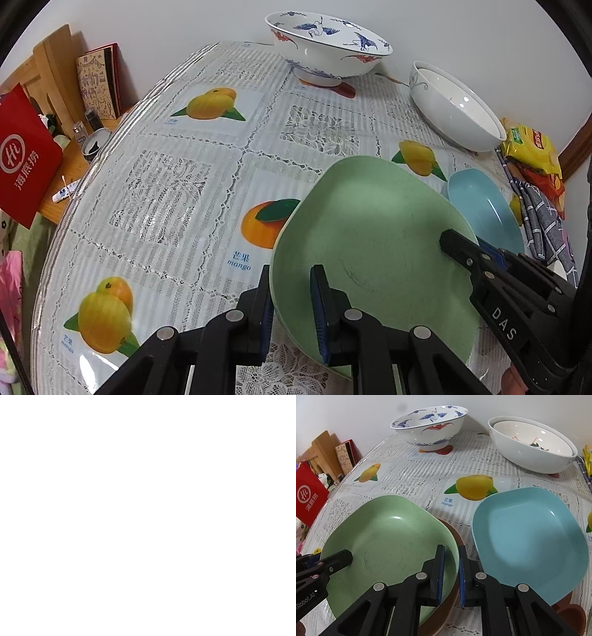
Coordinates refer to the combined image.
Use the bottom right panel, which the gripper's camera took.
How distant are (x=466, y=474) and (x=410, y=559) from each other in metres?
0.164

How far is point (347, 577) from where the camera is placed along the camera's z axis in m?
0.123

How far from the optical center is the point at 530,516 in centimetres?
15.5

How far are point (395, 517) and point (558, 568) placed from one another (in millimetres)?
211

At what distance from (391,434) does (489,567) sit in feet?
1.751

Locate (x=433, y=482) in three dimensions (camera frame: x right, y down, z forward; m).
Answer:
(-0.017, -0.054, 0.224)

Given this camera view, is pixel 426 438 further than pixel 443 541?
Yes

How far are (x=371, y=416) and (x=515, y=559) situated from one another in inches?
24.59

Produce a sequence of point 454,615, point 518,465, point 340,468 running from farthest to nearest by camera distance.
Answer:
point 340,468 → point 518,465 → point 454,615

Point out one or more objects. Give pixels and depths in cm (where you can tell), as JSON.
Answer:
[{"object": "blue square plate", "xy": [531, 541], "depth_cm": 14.0}, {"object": "green square plate", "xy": [390, 548], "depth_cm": 14.7}, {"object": "brown plate", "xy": [455, 590]}, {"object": "blue-patterned bowl", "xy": [430, 427], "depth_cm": 20.8}]

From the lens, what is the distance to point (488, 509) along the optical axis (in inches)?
6.30

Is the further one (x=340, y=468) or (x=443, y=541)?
(x=340, y=468)

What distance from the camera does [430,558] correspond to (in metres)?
0.132

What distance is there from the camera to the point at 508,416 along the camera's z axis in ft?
0.803

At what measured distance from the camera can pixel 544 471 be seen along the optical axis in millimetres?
181

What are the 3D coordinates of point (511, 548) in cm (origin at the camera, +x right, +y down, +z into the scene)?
(7.7, 3.9, 14.0)

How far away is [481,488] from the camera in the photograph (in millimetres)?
196

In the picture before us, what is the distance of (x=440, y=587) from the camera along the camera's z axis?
73 mm
